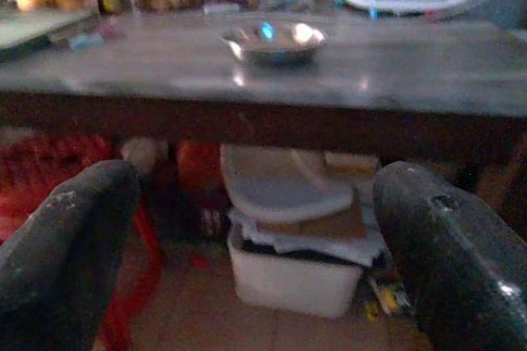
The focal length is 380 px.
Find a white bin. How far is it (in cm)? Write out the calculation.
Position in the image: (270, 281)
Edges: (231, 262), (351, 300)
Apparent size = sqrt((351 - 231)**2 + (300 - 262)**2) = 126 px
Physical size ~ 30.2 cm
Distance = focal length * physical size / apparent size = 380 * 30.2 / 126 = 91.1 cm
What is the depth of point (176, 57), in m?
0.504
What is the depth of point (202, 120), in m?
0.452
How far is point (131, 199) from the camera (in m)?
0.095
